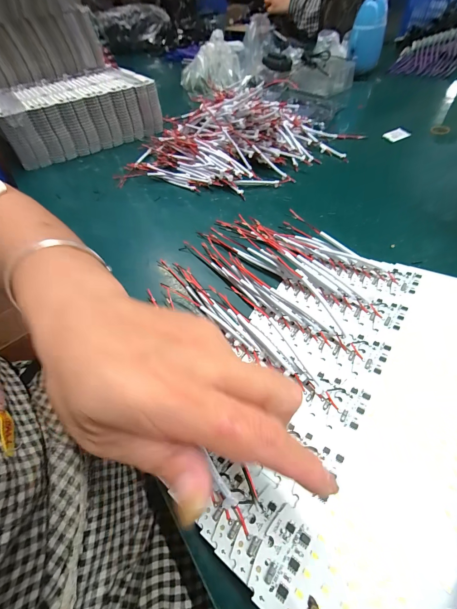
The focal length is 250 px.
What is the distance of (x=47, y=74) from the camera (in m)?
0.618

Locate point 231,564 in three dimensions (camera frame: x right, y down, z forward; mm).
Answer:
(2, 148, 131)

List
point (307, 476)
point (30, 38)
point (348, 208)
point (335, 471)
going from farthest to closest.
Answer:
point (30, 38) > point (348, 208) > point (335, 471) > point (307, 476)

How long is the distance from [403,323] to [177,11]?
1.606 metres

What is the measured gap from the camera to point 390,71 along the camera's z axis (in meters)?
0.726

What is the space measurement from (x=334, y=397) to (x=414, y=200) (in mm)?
353

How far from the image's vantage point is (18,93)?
557 millimetres

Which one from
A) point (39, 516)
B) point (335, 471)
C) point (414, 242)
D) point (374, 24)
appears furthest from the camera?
point (374, 24)

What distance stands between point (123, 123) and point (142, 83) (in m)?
0.082

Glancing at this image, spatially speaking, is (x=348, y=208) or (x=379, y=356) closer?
(x=379, y=356)

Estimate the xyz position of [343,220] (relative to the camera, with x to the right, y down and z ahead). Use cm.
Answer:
(16.9, -11.7, 37.5)

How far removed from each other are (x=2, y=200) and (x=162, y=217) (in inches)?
8.37

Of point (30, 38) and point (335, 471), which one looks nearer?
point (335, 471)

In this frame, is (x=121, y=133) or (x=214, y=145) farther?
(x=121, y=133)

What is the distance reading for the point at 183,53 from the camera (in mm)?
1028

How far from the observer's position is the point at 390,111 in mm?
564

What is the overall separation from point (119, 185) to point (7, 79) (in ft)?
1.262

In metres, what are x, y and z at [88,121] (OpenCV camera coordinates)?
(-0.273, -0.352, 0.543)

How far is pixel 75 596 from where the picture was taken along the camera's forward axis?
191 mm

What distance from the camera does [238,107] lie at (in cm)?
43.6

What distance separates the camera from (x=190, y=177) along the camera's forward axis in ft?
1.490

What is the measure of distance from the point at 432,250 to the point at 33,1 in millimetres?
809

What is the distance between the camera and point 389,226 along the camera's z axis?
0.352m
